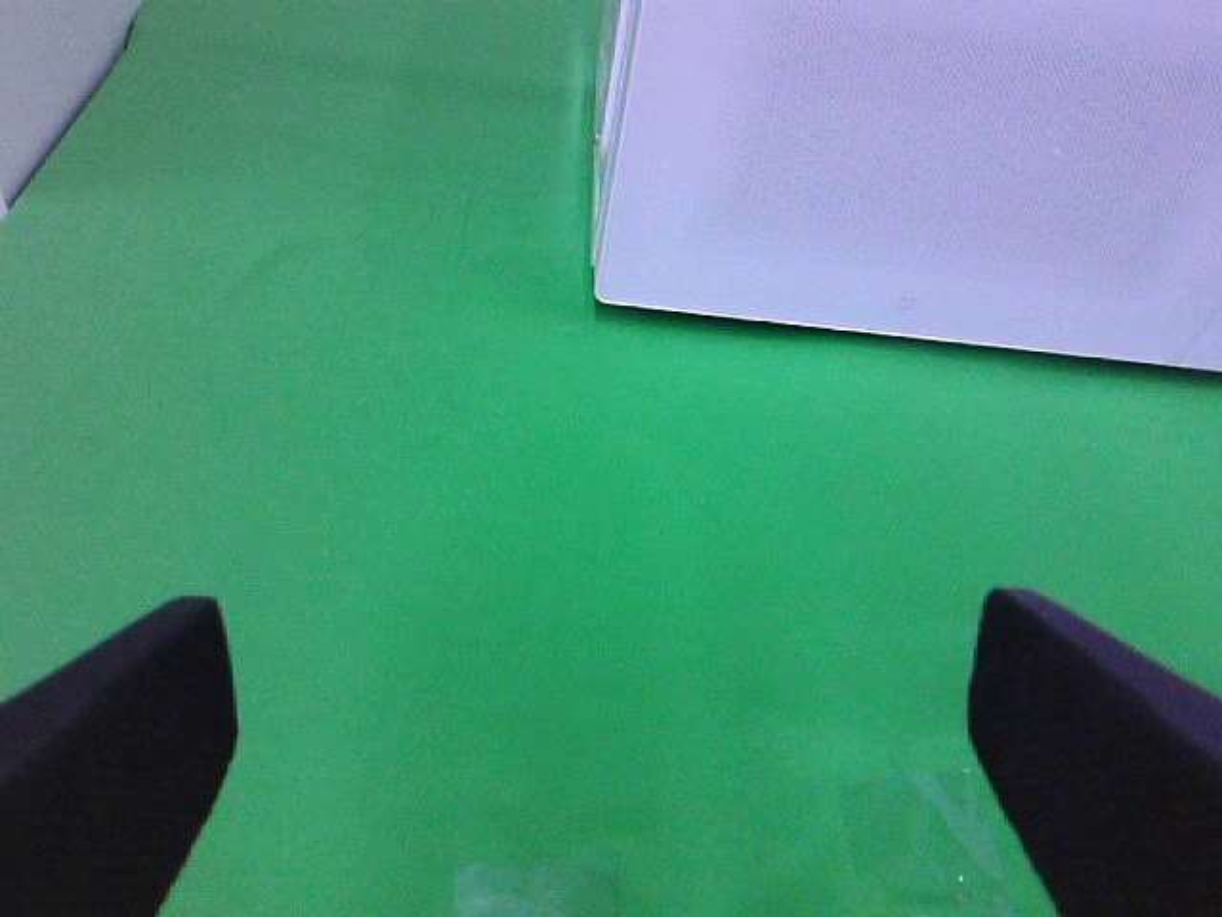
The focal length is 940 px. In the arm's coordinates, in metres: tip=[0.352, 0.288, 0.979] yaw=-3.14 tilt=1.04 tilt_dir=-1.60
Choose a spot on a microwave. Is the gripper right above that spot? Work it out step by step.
Microwave: at (917, 172)
Spot straight below the gripper: (561, 909)
Gap right in the picture ~ 0.111 m
Gap up in the picture ~ 0.215 m
Picture right, in the arm's axes = (cos(yaw), sin(yaw)) = (cos(-3.14), sin(-3.14)) = (-1.000, -0.002)
Picture up, in the arm's axes = (-sin(yaw), cos(yaw)) = (0.002, -1.000)
Move = gap right * picture right + gap up * picture up = 0.111 * (-1.000, -0.002) + 0.215 * (0.002, -1.000) = (-0.111, -0.215) m
Goal = tip + move = (0.352, 0.288) + (-0.111, -0.215) = (0.241, 0.073) m
Length of the move = sqrt((-0.111)**2 + (-0.215)**2) = 0.242 m
Lined up (within 0.02 m)? 0.242 >= 0.02, so no
